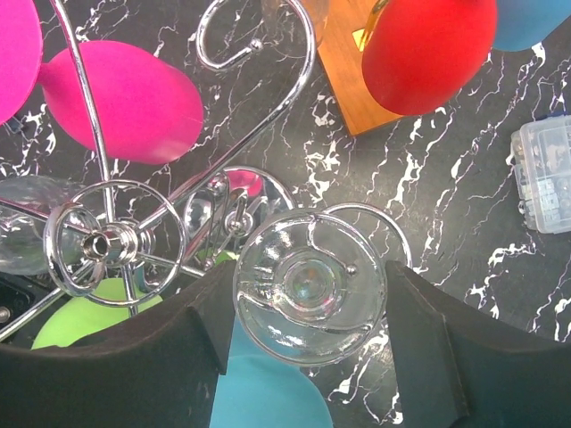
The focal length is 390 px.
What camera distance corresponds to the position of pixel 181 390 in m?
0.08

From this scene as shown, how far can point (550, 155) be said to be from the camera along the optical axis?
0.43 metres

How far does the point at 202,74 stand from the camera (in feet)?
1.64

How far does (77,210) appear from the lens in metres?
0.15

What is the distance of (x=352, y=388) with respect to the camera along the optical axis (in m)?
0.49

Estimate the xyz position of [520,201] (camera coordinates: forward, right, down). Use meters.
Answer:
(0.473, 0.303, -0.016)

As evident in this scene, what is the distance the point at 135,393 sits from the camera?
0.209ft

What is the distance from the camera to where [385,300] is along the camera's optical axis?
13.7 cm

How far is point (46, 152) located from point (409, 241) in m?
0.47

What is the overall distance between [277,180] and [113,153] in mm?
245

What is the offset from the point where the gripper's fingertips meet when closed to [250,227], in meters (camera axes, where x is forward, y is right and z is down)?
(0.328, -0.052, -0.004)

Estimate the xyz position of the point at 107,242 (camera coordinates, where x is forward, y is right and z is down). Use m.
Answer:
(0.160, -0.071, 0.012)

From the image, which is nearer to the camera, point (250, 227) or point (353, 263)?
point (353, 263)

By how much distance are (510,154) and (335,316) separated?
1.476ft

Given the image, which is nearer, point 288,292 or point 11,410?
point 11,410

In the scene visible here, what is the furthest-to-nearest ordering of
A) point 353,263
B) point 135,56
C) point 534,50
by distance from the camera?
point 534,50, point 135,56, point 353,263

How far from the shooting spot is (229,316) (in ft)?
0.42

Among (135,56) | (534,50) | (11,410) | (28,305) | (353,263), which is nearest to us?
(11,410)

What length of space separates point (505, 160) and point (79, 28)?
1.865 feet

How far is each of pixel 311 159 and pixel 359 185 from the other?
69 mm

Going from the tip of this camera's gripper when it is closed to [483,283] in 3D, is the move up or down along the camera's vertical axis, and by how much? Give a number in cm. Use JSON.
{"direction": "down", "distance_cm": 6.9}

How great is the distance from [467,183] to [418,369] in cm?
43.9

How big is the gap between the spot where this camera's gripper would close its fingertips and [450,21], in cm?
16.5

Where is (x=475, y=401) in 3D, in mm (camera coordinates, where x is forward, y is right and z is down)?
(62, 32, 32)

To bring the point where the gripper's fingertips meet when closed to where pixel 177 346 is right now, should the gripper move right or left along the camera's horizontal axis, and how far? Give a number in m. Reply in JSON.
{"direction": "left", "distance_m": 0.033}

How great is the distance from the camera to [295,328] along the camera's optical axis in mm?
137

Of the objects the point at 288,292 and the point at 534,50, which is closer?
the point at 288,292
